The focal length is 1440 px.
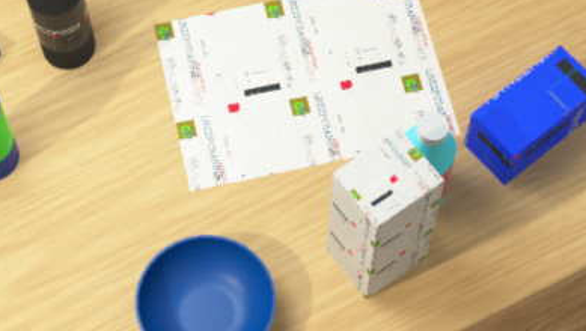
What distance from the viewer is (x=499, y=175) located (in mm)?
1525

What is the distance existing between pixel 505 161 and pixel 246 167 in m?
0.27

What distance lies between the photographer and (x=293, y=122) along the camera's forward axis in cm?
156.2

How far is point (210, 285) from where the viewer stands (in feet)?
4.85

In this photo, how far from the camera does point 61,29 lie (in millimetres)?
1509

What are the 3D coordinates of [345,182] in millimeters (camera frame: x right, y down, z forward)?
(48, 16, 1318)

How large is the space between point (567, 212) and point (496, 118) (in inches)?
5.18

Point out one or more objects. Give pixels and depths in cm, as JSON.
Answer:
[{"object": "box", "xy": [383, 212], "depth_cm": 130.6}, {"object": "bowl", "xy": [205, 301], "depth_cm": 146.9}]

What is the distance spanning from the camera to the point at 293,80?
1584mm

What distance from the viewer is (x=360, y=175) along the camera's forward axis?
52.02 inches

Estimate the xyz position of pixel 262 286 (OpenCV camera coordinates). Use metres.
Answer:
(-0.031, 0.123, 1.454)

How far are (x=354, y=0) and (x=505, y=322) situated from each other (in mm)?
778

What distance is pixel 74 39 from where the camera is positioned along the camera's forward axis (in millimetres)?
1537

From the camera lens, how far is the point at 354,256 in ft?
4.66
